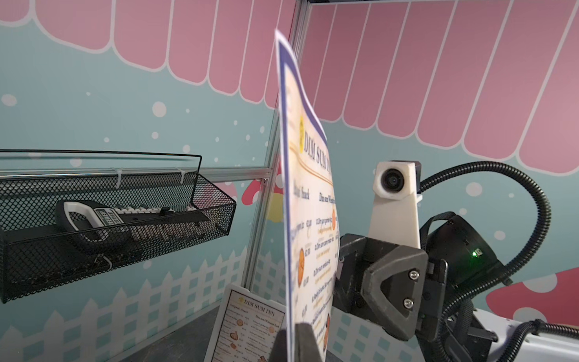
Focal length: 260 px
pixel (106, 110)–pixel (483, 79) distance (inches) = 31.0
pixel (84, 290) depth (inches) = 21.4
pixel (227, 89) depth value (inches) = 28.3
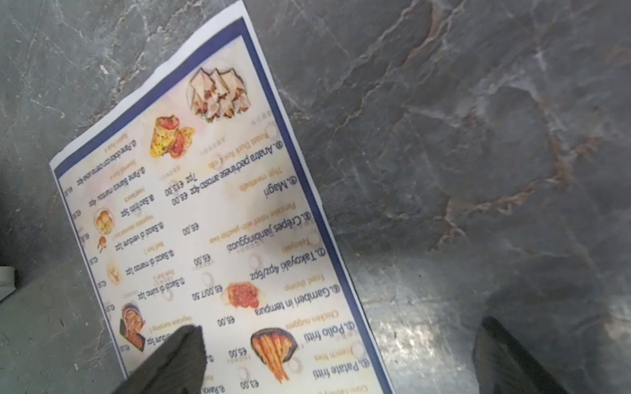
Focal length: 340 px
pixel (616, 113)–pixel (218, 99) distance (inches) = 4.8
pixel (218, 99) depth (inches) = 5.0
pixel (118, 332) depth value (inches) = 7.4
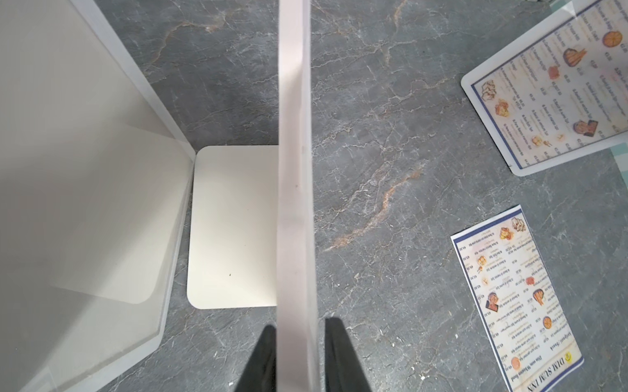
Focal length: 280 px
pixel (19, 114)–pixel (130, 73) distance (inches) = 2.7
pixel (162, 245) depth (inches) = 8.2
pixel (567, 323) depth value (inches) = 16.1
